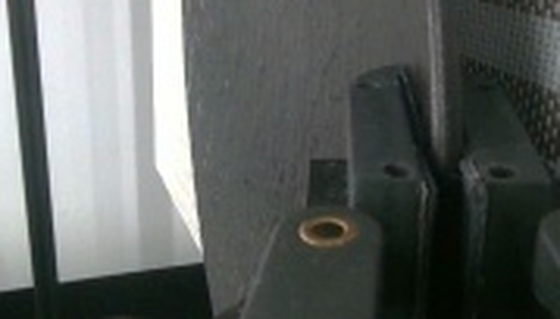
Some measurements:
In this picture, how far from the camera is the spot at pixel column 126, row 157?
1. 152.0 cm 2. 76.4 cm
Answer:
1
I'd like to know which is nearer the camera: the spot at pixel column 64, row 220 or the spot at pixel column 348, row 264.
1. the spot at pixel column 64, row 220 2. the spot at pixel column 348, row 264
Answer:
2
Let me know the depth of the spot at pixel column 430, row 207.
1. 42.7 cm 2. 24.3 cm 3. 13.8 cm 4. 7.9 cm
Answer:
4
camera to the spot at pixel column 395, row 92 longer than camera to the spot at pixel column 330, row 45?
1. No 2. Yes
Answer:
1
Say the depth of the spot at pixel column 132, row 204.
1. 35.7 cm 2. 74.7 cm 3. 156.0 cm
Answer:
3
